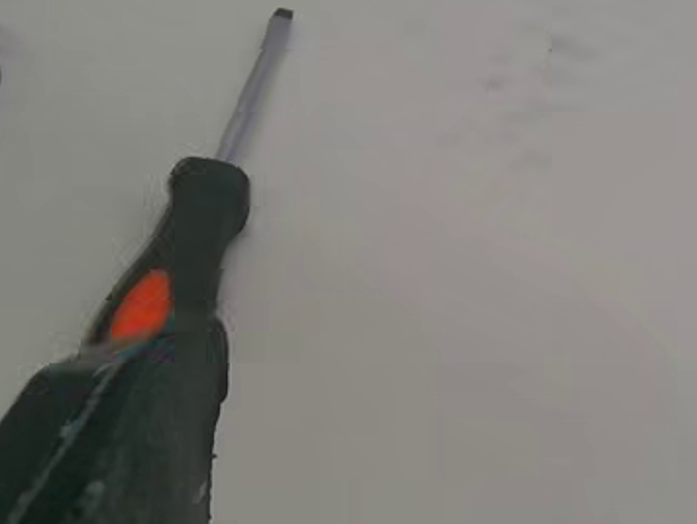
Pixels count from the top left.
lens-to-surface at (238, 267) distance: 201 mm
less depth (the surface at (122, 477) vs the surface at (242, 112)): The surface at (122, 477)
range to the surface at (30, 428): 65 mm
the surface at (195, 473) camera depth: 87 mm
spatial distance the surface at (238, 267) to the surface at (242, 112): 60 mm
